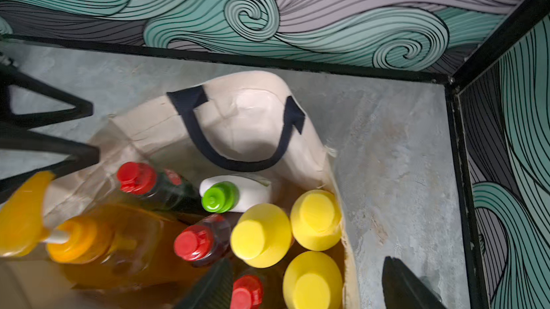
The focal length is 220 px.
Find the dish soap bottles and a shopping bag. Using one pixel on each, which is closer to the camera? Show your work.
Dish soap bottles: at (261, 235), depth ≈ 17.1 cm
Shopping bag: at (251, 116), depth ≈ 31.5 cm
Compare the depths: 17.1 < 31.5
Closer to the camera: dish soap bottles
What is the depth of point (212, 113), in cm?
29.4
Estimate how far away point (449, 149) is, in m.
0.464
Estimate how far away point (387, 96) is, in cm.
50.7
